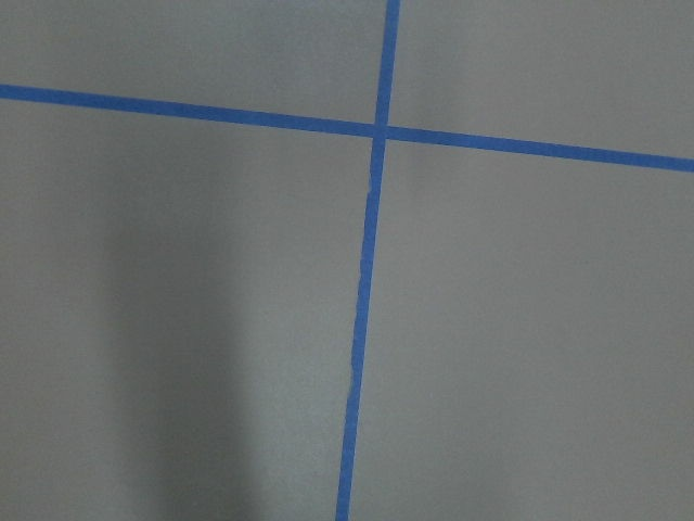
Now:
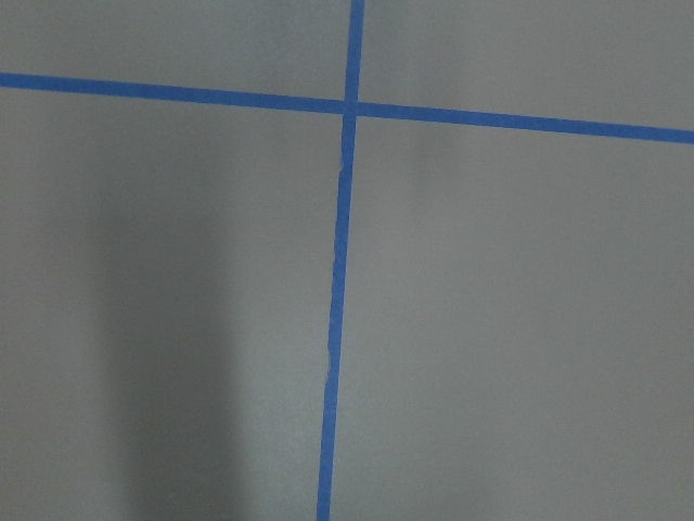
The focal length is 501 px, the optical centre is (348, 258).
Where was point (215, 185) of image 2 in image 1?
[246, 203]
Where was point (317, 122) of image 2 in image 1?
[347, 144]
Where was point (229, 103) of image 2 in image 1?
[262, 124]
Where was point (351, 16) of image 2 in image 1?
[383, 42]
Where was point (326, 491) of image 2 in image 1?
[345, 501]
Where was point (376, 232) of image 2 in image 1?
[401, 253]
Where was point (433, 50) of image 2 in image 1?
[461, 77]
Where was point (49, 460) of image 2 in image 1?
[78, 466]
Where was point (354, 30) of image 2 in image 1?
[385, 56]
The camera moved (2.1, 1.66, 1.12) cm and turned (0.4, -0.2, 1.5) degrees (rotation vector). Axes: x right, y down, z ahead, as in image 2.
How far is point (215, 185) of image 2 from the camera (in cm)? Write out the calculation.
Same point in image 1: (246, 203)
Lens distortion: small
With the camera's turn undone = (246, 203) rotated by (-0.4, 0.2, -1.5) degrees = (247, 209)
Shift in x = 247 − 215 = 32 px
Pixels from centre = 247 − 348 = -101 px
Depth = (focal length × move right − pixels from centre × move ahead) / shift = (501 × 2.1 − (-101) × 1.12) / 32 = (1052.1 − (-113.12)) / 32 = 1165.22 / 32 = 36.4 cm
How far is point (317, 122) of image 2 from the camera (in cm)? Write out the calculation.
Same point in image 1: (347, 144)
Lens distortion: small
With the camera's turn undone = (347, 144) rotated by (-0.4, 0.2, -1.5) degrees = (346, 148)
Shift in x = 346 − 317 = 29 px
Pixels from centre = 346 − 348 = -2 px
Depth = (focal length × move right − pixels from centre × move ahead) / shift = (501 × 2.1 − (-2) × 1.12) / 29 = (1052.1 − (-2.24)) / 29 = 1054.34 / 29 = 36.4 cm
